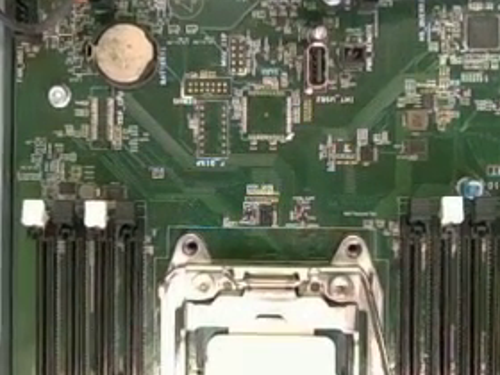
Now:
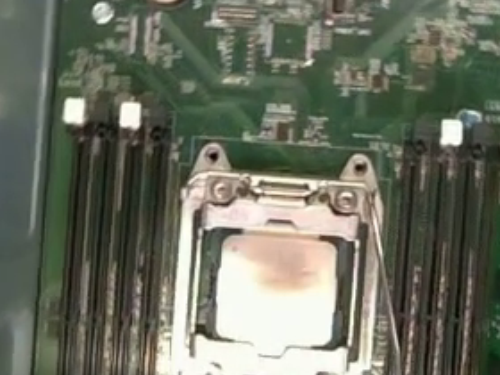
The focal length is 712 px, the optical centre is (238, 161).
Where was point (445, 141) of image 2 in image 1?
[446, 220]
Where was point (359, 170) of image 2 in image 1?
[353, 252]
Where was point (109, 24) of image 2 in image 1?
[68, 108]
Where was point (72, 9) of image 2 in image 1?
[26, 95]
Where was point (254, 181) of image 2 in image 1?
[238, 273]
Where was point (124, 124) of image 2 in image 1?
[89, 223]
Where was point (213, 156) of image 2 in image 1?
[191, 246]
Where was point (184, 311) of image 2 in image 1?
out of view
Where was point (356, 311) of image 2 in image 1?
out of view
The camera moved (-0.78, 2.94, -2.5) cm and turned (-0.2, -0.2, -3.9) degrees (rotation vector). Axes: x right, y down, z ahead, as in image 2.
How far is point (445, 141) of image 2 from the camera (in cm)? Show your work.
Match in image 1: (446, 220)
Lens distortion: small
With the camera's turn undone = (446, 220) rotated by (0.2, 0.2, 3.9) degrees = (444, 232)
Disparity in y = 232 − 141 = 91 px
Pixels from centre = 232 − 161 = 71 px
Depth = (focal length × move down − pixels from centre × move ahead) ÷ disparity = (712 × 2.94 − 71 × (-2.5)) ÷ 91 = (2093.28 − (-177.5)) ÷ 91 = 2270.78 ÷ 91 = 25.0 cm
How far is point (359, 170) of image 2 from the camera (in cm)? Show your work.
Match in image 1: (353, 252)
Lens distortion: small
With the camera's turn undone = (353, 252) rotated by (0.2, 0.2, 3.9) degrees = (349, 257)
Disparity in y = 257 − 170 = 87 px
Pixels from centre = 257 − 161 = 96 px
Depth = (focal length × move down − pixels from centre × move ahead) ÷ disparity = (712 × 2.94 − 96 × (-2.5)) ÷ 87 = (2093.28 − (-240)) ÷ 87 = 2333.28 ÷ 87 = 26.8 cm
